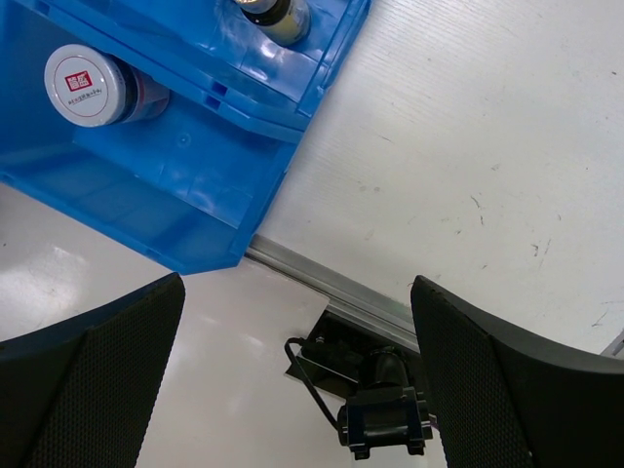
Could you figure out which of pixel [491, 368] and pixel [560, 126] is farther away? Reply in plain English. Measured from the camera, the farther of pixel [491, 368] and pixel [560, 126] is pixel [560, 126].
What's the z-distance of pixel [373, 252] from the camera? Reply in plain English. Pixel [373, 252] sits 425 millimeters from the camera.
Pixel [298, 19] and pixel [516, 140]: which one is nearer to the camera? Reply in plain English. Of pixel [298, 19] and pixel [516, 140], nearest the camera position is pixel [298, 19].
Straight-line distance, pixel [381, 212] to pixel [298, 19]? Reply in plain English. The straight-line distance between pixel [381, 212] and pixel [298, 19] is 200 millimeters.
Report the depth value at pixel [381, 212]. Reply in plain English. The scene depth at pixel [381, 212] is 408 millimeters.
